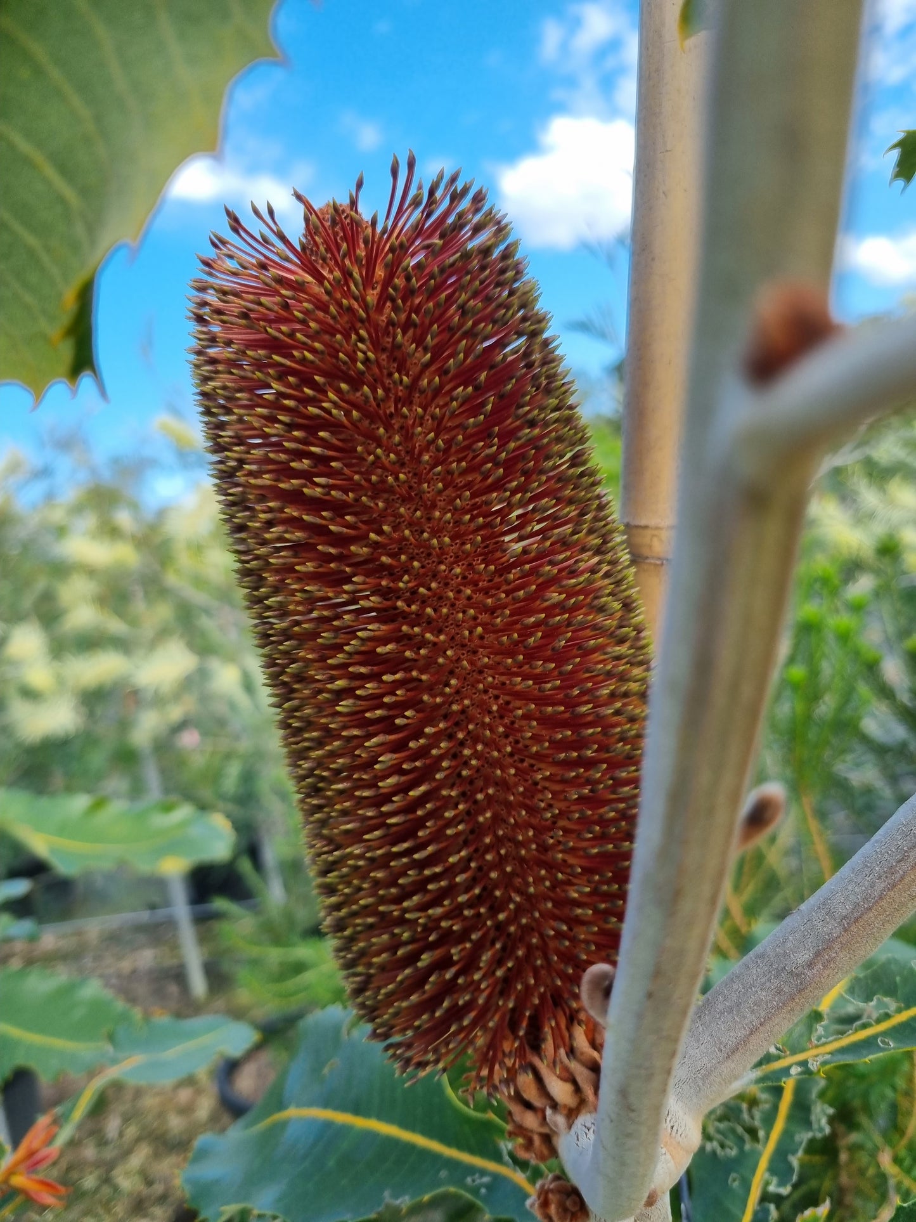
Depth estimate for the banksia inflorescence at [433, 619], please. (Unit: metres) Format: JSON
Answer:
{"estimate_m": 0.203}
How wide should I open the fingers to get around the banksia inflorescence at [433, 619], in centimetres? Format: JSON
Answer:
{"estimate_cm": 6.8}
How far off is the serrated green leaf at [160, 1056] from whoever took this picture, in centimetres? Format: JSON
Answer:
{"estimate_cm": 35.6}
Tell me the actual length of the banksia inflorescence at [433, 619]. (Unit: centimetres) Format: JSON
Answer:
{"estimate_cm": 17.9}
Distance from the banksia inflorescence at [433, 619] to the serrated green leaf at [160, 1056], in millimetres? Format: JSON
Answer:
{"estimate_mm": 225}
